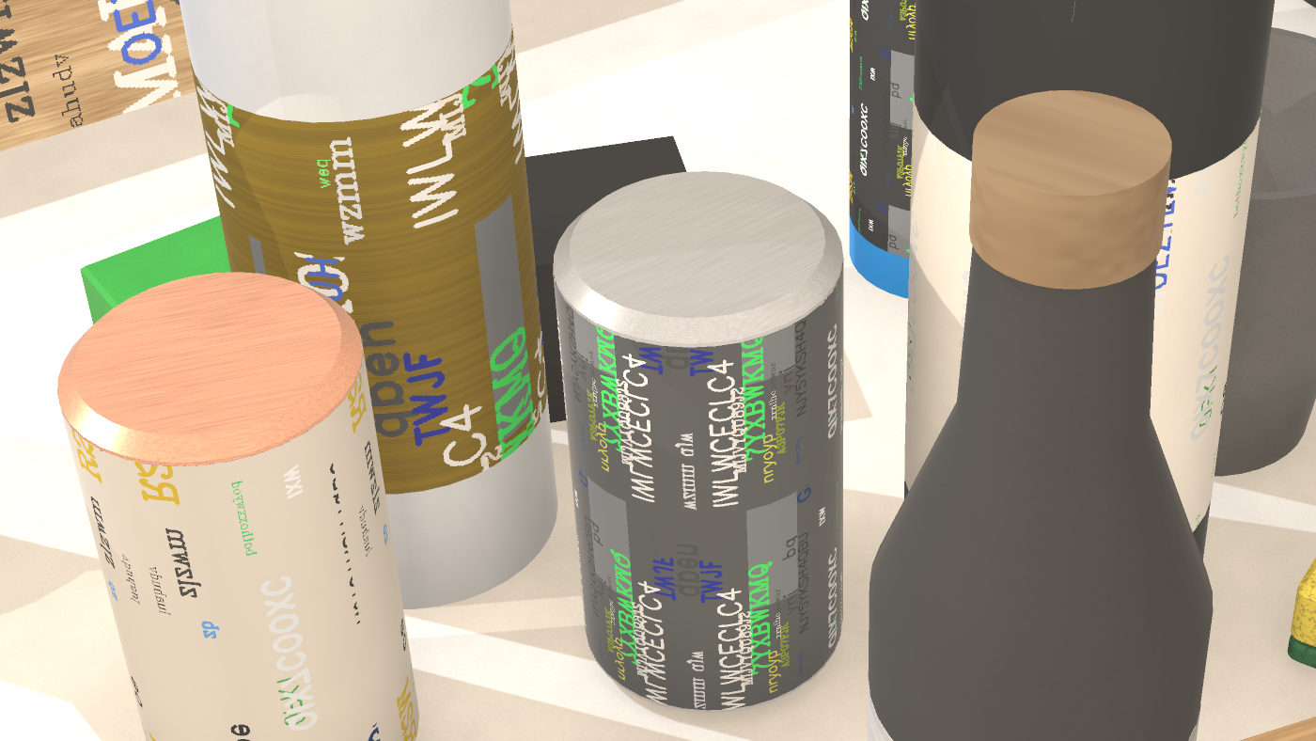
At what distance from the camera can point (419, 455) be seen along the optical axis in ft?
1.940

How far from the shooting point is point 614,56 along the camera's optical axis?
0.843 metres

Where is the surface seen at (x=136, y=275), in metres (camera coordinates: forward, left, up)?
(0.700, 0.154, 0.028)

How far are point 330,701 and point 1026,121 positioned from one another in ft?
0.806

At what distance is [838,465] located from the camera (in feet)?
1.847

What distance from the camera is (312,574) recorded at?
1.696ft

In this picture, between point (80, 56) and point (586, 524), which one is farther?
point (80, 56)

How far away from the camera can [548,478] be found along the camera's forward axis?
63.4 centimetres

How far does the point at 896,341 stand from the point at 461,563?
161 mm

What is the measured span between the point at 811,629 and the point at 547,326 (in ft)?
0.427

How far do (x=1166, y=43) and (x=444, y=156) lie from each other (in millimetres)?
167

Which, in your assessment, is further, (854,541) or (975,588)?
(854,541)

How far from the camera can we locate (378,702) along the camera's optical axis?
1.816 feet

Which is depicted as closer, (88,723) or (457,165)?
(457,165)

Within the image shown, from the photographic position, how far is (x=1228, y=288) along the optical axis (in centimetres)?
53.2

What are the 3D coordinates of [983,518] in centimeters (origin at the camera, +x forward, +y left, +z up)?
(38.9, -5.4, -2.4)

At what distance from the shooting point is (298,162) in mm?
538
